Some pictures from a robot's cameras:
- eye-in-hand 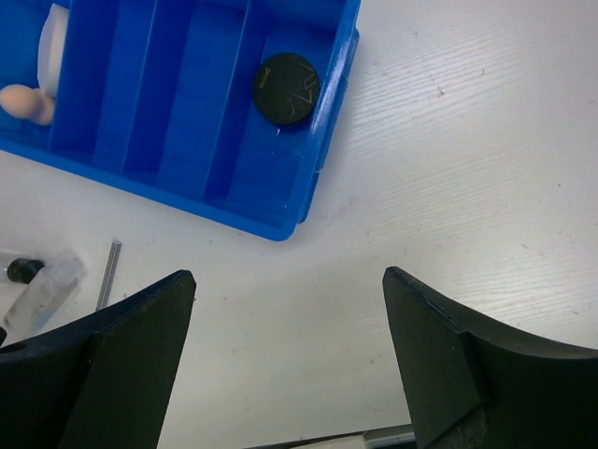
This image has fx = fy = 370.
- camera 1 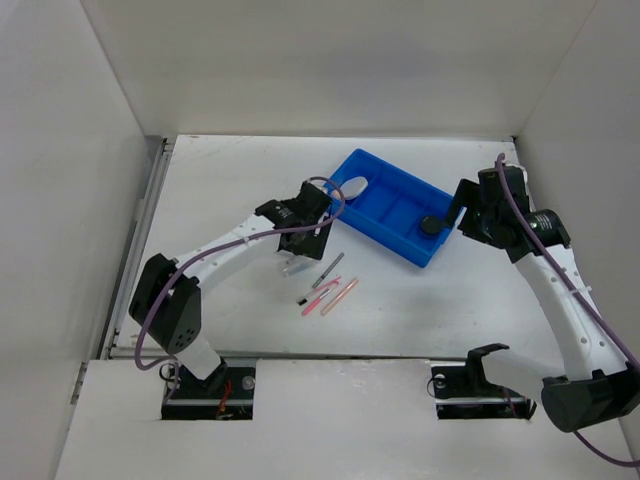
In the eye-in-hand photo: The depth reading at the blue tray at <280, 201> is 37.1 cm.
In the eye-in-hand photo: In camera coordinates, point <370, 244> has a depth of 36.4 cm.
